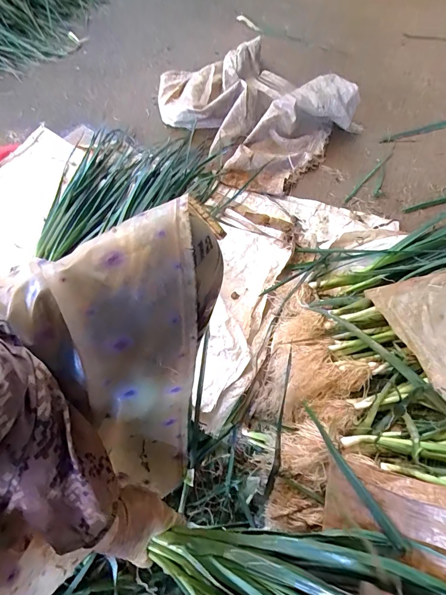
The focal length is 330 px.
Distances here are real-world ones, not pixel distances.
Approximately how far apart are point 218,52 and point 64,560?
1482 millimetres

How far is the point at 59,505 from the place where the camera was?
0.333m

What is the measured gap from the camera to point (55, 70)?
1263mm

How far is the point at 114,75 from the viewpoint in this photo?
4.044 feet

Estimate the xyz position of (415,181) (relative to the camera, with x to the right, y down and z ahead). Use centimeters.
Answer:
(53.1, -31.8, 92.2)

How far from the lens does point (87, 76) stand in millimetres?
1251

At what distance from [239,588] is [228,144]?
3.189 ft

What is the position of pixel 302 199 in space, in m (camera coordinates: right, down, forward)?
(0.218, -0.266, 0.912)

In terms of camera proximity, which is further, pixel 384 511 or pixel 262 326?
pixel 262 326

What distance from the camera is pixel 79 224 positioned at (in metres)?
0.897

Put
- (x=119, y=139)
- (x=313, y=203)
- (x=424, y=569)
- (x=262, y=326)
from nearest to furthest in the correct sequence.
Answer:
(x=424, y=569), (x=262, y=326), (x=313, y=203), (x=119, y=139)

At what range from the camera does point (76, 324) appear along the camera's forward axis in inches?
12.38

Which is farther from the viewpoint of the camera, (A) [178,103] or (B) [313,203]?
(A) [178,103]

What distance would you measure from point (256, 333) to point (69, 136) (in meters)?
0.877

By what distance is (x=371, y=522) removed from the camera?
1.292 feet

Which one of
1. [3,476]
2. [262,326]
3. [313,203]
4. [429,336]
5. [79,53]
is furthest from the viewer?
[79,53]

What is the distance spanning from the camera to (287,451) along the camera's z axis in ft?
1.561

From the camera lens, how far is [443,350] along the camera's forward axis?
0.527m

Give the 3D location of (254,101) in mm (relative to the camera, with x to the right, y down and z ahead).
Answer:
(90, -570, 973)

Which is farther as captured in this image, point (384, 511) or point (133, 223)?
point (384, 511)

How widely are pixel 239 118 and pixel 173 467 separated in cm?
92.5

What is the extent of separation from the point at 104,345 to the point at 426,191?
0.948 meters

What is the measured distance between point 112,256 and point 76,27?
159.7 centimetres
